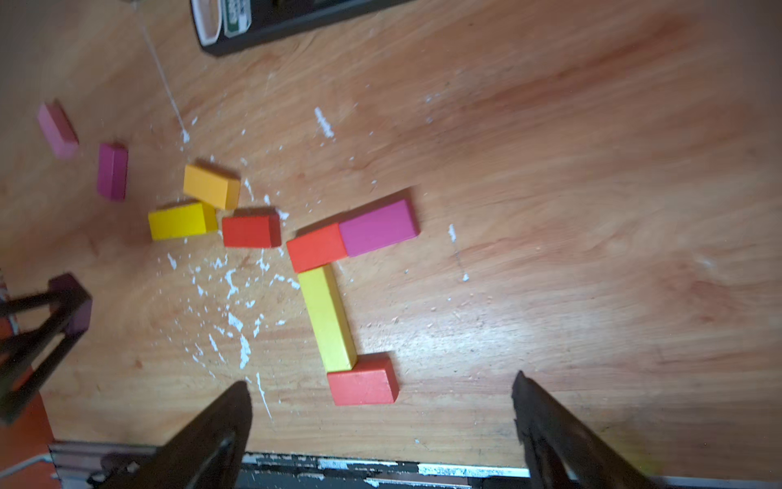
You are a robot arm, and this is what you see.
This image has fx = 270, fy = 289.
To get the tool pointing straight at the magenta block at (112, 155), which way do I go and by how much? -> 320 millimetres to the left, 26 millimetres up
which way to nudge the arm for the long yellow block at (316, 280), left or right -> left
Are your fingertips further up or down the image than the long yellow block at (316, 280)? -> down
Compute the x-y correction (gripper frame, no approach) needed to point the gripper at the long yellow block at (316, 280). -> 62 millimetres to the left, 53 millimetres down
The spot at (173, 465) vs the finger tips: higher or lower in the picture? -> lower
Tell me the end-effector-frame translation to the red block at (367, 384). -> 15 millimetres to the left, 123 millimetres down, 97 millimetres forward
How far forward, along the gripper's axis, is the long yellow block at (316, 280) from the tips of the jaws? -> 141 millimetres
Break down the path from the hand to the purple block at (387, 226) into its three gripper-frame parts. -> 1 millimetre to the right, 1 millimetre up, 133 millimetres forward
